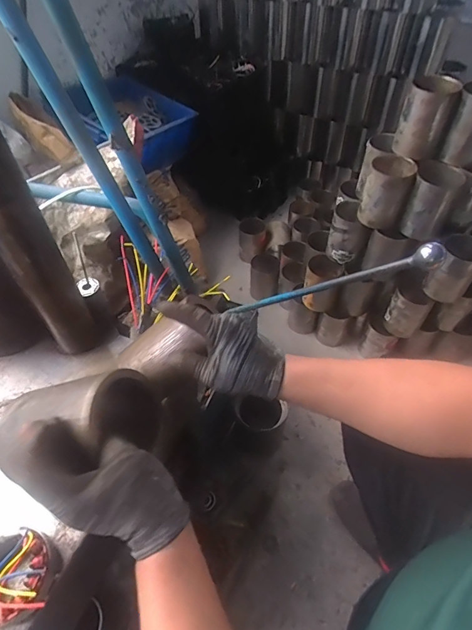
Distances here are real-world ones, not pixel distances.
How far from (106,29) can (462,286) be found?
51.41 inches

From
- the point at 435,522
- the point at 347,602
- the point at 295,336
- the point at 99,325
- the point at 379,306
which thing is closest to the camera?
the point at 435,522

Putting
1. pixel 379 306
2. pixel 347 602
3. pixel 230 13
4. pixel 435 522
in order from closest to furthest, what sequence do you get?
pixel 435 522 < pixel 347 602 < pixel 379 306 < pixel 230 13

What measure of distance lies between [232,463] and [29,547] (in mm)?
563

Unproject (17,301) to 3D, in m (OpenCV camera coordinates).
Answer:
(-0.310, -0.019, 0.547)

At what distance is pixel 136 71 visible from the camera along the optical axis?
4.692 ft

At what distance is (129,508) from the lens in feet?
1.085

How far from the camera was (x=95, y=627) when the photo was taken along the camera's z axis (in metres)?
0.686

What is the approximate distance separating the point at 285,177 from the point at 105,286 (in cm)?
104.0

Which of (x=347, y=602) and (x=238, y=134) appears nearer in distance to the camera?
(x=347, y=602)

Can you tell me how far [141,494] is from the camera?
0.338 m

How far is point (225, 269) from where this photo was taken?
136.6cm

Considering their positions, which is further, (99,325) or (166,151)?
(166,151)

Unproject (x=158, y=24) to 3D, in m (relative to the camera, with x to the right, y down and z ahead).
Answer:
(-0.270, -1.007, 1.333)

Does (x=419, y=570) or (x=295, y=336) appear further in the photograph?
(x=295, y=336)

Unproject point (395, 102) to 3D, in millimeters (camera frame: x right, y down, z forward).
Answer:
(505, -673, 1219)

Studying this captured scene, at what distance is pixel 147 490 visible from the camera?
342 mm

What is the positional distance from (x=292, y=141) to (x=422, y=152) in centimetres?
79.0

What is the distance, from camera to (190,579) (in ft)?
1.097

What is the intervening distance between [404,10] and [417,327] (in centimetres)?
94.0

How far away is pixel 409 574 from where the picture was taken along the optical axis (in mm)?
407

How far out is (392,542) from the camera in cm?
51.5

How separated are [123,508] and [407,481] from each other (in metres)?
0.383
